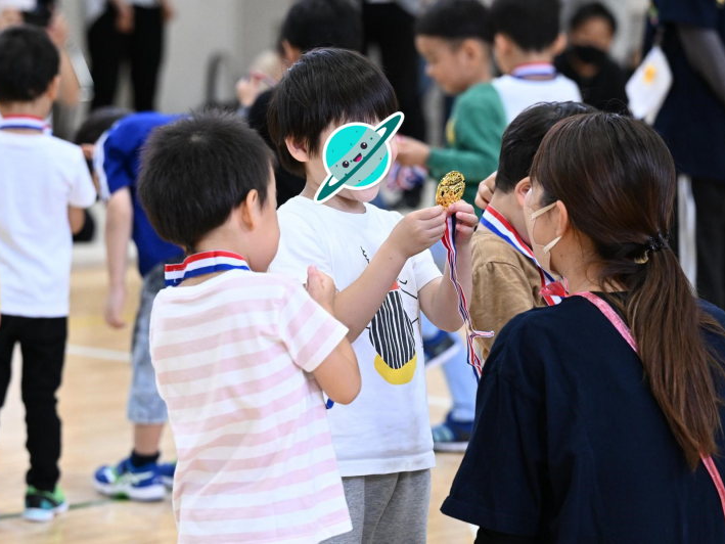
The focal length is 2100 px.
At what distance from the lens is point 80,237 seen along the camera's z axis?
15066 mm

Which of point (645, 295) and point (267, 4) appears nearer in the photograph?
point (645, 295)

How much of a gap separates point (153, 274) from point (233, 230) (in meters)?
3.29

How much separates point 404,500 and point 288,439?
2.10 ft

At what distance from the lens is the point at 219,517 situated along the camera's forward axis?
9.58 feet

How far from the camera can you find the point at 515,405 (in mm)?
2614

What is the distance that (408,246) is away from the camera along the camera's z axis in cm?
310

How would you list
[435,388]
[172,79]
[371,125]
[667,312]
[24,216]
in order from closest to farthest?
[667,312]
[371,125]
[24,216]
[435,388]
[172,79]

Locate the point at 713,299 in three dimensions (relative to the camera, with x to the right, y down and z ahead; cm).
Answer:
(126, 10, 753)

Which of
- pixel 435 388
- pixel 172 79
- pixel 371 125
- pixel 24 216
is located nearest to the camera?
pixel 371 125

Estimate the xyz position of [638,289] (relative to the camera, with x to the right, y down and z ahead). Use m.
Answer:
(0.36, 0.02, 2.73)

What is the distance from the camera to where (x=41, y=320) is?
5827 millimetres

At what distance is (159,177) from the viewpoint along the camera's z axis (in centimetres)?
302

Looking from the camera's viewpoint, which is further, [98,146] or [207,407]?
[98,146]

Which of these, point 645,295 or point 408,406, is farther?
point 408,406

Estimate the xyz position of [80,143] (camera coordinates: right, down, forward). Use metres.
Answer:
(-0.94, -0.43, 7.02)

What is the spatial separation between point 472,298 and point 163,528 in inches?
88.1

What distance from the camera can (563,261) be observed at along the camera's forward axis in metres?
2.91

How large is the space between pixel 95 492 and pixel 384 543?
2.98 metres

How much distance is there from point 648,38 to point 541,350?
18.2ft

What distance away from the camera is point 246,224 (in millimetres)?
3044

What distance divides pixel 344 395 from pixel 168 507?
3295 mm

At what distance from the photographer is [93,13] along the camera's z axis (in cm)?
1619
